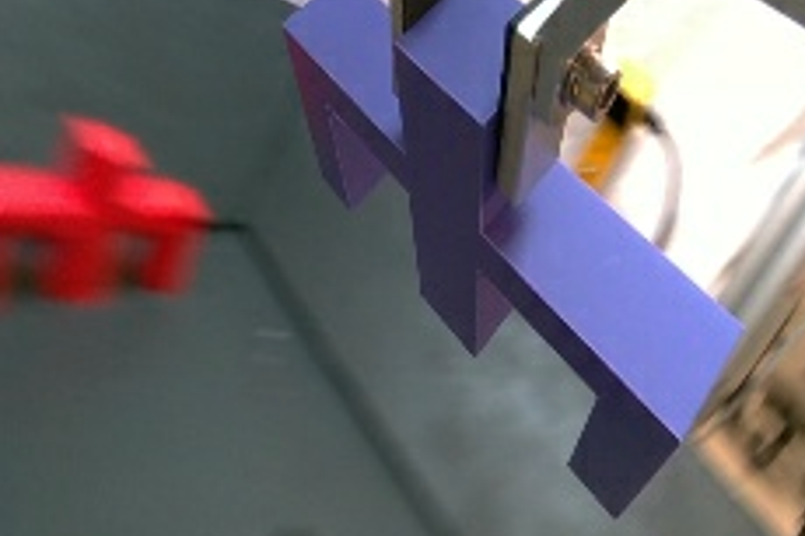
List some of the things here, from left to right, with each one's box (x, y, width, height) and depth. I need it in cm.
red plastic block: [0, 168, 116, 133]; 39.5 cm
red plastic block: [60, 116, 90, 87]; 36.8 cm
red plastic block: [112, 175, 102, 116]; 42.8 cm

